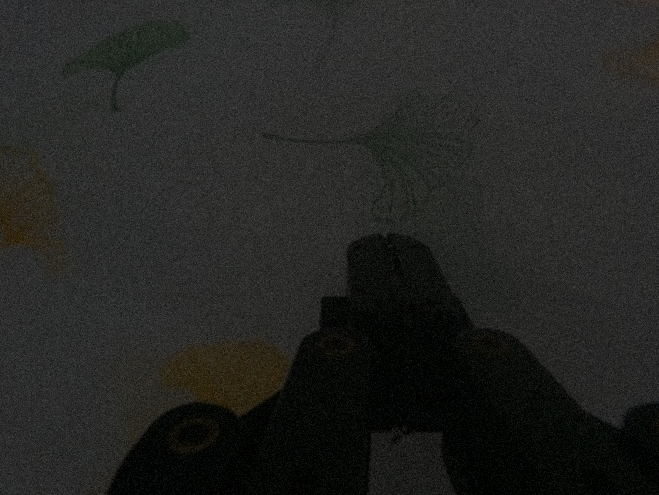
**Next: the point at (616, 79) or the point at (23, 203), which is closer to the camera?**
the point at (616, 79)

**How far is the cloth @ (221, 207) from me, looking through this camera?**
16.9 centimetres

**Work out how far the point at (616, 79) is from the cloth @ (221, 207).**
15.4 centimetres

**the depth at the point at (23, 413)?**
14.9 centimetres

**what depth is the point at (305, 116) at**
18.0 centimetres

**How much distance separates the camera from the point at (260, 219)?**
16.3 centimetres

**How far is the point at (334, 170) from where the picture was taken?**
16.6 centimetres

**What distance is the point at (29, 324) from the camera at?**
16.3 centimetres

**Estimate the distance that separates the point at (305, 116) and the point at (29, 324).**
12.7 centimetres

